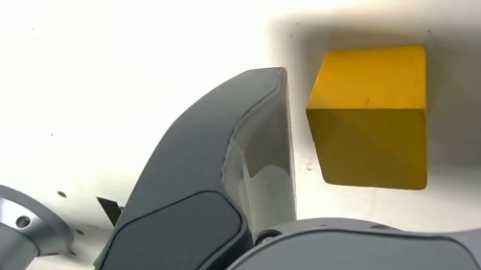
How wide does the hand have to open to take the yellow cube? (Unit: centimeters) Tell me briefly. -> It measures about 3.8 centimeters.
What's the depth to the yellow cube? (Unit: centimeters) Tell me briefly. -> The yellow cube sits about 11.9 centimeters away.
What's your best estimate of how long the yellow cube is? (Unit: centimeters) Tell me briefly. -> Looks like 5.5 centimeters.
